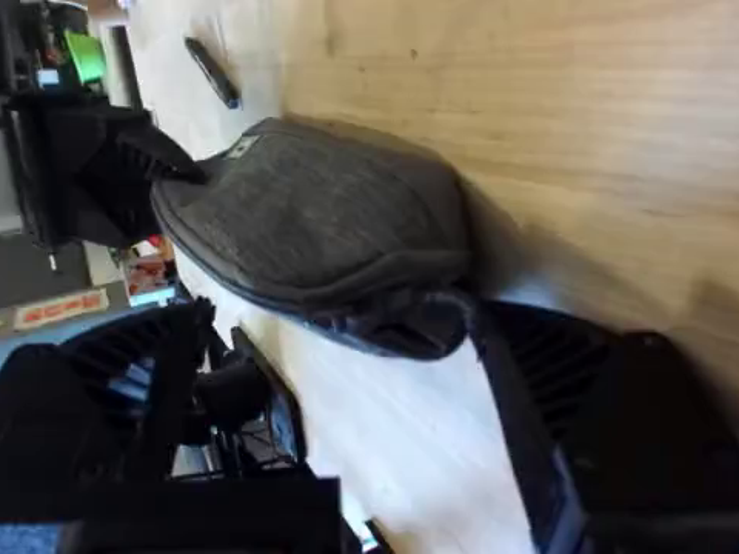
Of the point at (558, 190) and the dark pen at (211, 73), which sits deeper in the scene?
dark pen at (211, 73)
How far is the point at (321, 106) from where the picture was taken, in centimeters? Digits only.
31.8
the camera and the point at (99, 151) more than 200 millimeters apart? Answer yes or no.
Yes.
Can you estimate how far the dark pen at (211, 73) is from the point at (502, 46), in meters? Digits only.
0.356
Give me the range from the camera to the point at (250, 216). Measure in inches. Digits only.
9.5
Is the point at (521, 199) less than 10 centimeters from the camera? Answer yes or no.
No.
